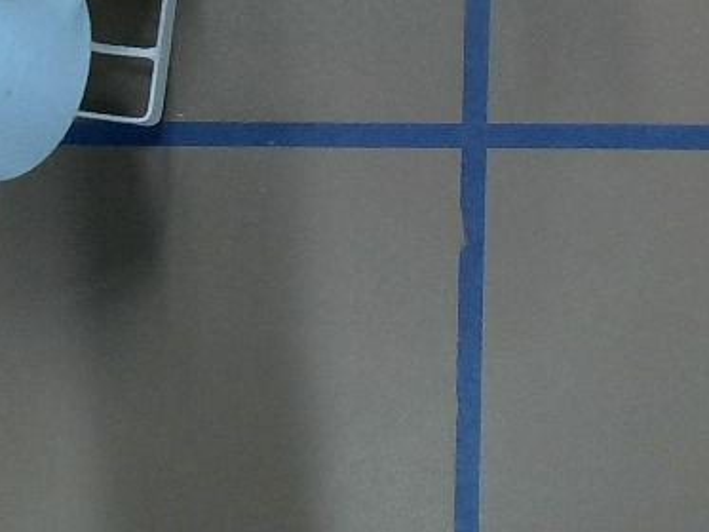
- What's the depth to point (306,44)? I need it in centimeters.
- 34.7 centimeters.
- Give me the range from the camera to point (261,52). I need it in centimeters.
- 34.8 centimeters.
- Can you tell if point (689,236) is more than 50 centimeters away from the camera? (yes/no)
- No.
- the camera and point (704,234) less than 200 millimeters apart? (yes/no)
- No.
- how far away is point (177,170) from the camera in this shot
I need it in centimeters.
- 35.4 centimeters.
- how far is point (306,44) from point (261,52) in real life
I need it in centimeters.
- 1.9 centimeters.
